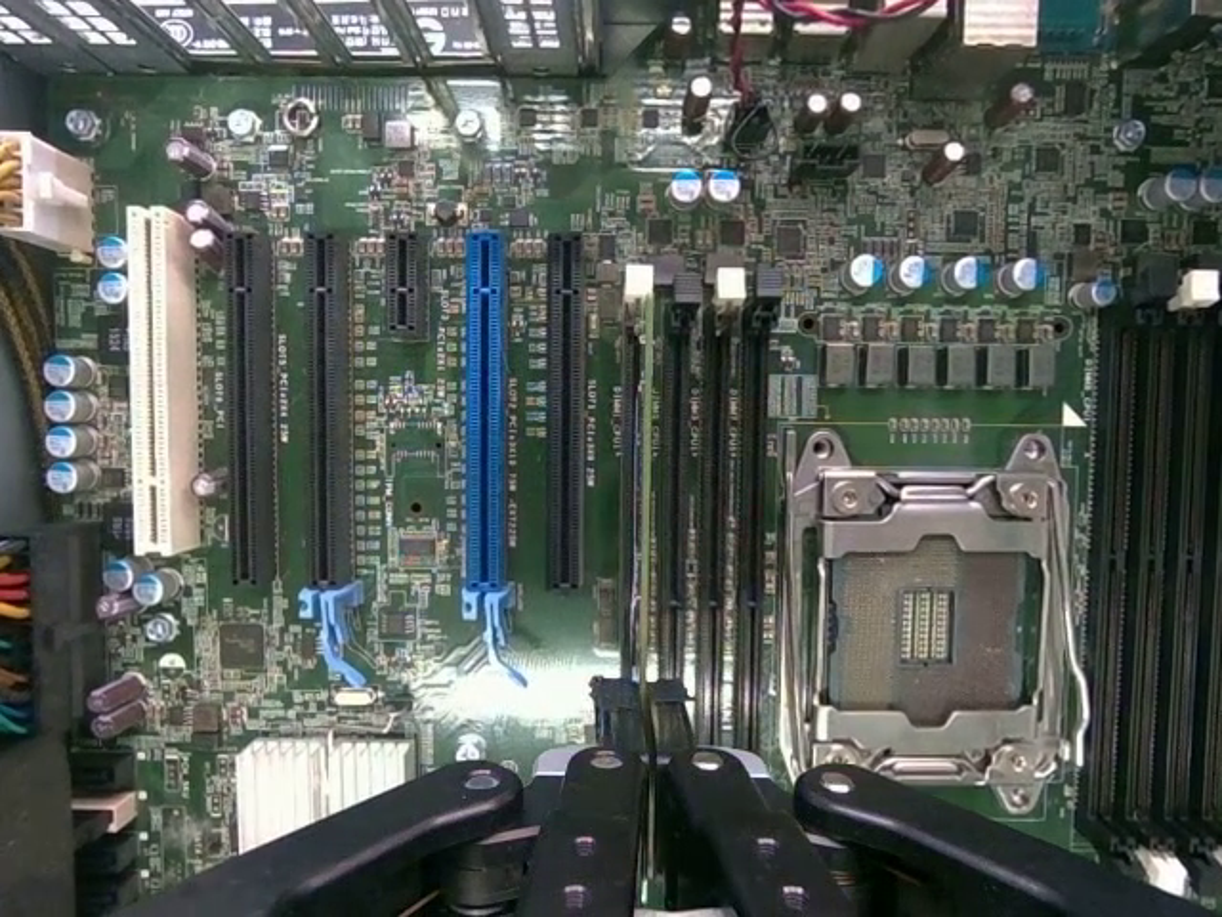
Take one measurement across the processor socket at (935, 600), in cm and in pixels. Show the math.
Actual span ≈ 8.3 cm
Edge pixels: (930, 781), (939, 470)
Apparent span = √((939 - 930)² + (781 - 470)²) = 311 px
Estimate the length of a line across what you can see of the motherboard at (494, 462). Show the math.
Actual span ≈ 27.1 cm
Edge pixels: (48, 480), (1094, 440)
Apparent span = √((1094 - 48)² + (480 - 440)²) = 1047 px
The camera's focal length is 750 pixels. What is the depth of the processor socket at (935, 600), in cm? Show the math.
Distance = focal length × actual span / apparent span = 750 × 8.3 / 311 = 20.0 cm
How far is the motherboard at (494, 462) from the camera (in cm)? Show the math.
Distance = focal length × actual span / apparent span = 750 × 27.1 / 1047 = 19.4 cm
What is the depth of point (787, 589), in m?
0.197
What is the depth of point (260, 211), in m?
0.194
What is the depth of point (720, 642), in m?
0.199
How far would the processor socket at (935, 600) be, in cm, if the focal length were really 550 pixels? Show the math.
Distance = focal length × actual span / apparent span = 550 × 8.3 / 311 = 14.7 cm
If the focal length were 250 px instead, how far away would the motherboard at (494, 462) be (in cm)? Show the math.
Distance = focal length × actual span / apparent span = 250 × 27.1 / 1047 = 6.5 cm
